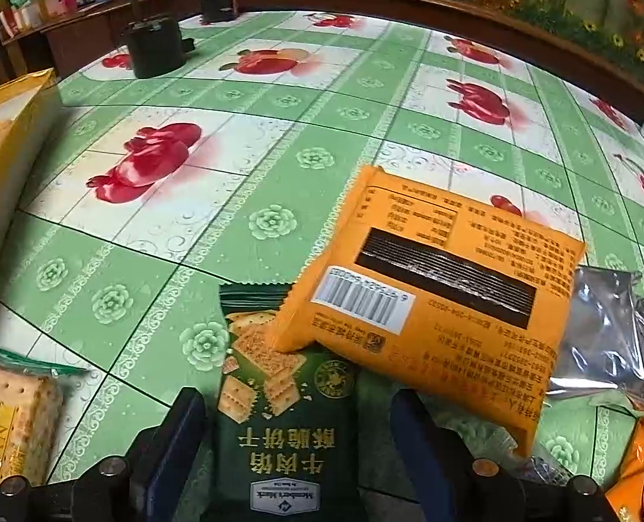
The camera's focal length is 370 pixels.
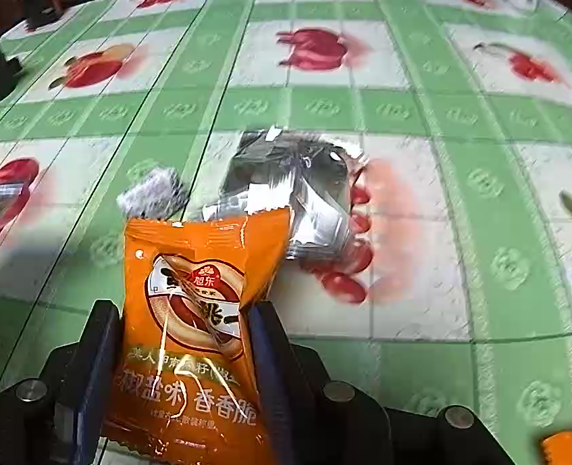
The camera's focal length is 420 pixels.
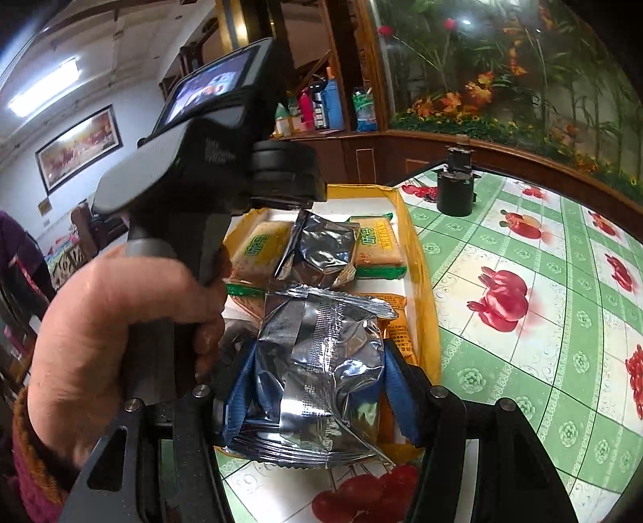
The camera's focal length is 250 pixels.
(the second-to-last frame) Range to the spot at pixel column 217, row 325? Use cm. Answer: Maybe 11.4cm.
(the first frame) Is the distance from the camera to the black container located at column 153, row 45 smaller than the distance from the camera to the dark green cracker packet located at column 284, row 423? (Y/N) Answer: N
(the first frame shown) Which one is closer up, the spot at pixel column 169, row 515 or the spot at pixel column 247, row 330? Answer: I'd say the spot at pixel column 169, row 515.
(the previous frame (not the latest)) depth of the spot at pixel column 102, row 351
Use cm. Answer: Close to 8.7cm.
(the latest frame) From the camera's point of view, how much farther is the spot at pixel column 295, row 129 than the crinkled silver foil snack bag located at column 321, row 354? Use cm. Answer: It's 156.3cm deeper.
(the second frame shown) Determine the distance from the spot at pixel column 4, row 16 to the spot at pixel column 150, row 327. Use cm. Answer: Straight line: 150.2cm.
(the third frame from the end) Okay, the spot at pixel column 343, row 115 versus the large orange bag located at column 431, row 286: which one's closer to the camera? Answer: The large orange bag located at column 431, row 286 is the nearer one.
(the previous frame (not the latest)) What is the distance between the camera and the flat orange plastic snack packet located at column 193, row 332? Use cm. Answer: 10.9cm from the camera.
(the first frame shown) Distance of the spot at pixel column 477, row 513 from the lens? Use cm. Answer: 5.8cm, roughly.
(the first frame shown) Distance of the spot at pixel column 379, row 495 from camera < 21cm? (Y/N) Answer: Y
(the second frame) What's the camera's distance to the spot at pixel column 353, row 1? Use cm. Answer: The spot at pixel column 353, row 1 sits about 41.3cm away.
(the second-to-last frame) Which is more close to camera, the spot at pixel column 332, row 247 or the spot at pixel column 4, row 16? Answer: Should be the spot at pixel column 332, row 247.
